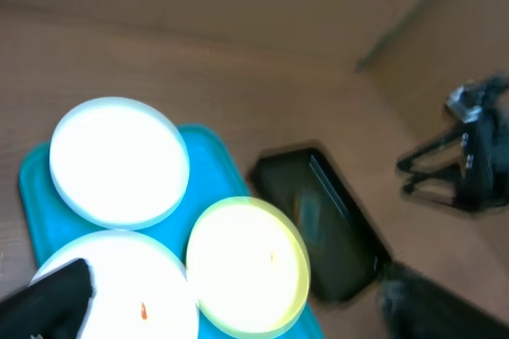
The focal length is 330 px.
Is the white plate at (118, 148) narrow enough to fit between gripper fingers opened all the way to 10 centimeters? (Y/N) N
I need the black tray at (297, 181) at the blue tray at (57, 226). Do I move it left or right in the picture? Left
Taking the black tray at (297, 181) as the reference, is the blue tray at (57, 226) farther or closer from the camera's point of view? Closer
